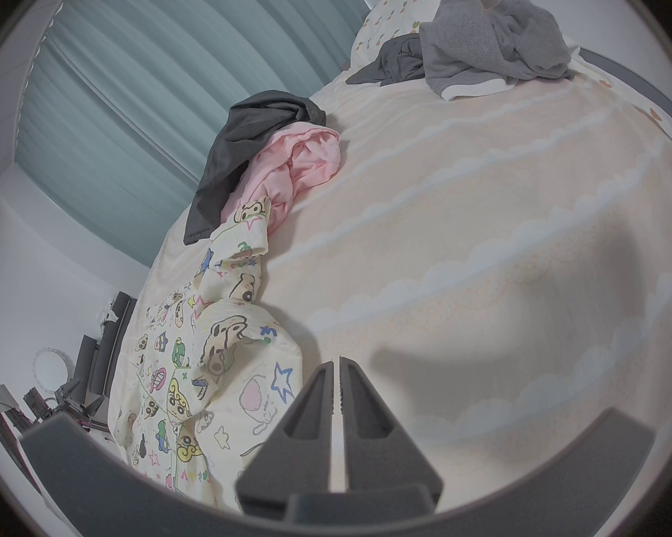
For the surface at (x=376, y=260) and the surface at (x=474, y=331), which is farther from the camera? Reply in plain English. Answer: The surface at (x=376, y=260) lies farther out.
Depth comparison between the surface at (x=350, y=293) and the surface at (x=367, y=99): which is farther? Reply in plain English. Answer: The surface at (x=367, y=99), it's more distant.
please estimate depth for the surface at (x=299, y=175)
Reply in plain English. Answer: Roughly 24.0 cm.
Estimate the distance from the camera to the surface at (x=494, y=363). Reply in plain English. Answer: 7.3 cm from the camera.
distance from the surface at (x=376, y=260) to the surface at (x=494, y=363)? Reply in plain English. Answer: The distance is about 9.5 cm.
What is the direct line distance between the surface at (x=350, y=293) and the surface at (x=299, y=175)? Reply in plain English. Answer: 18.2 cm or so.
